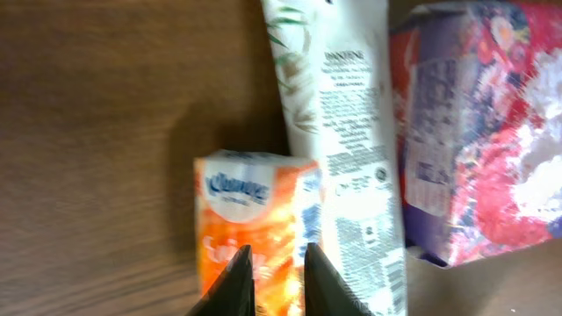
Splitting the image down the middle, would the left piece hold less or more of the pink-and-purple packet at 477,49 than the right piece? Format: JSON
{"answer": "less"}
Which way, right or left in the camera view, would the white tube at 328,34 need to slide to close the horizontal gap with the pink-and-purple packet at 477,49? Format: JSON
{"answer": "right"}
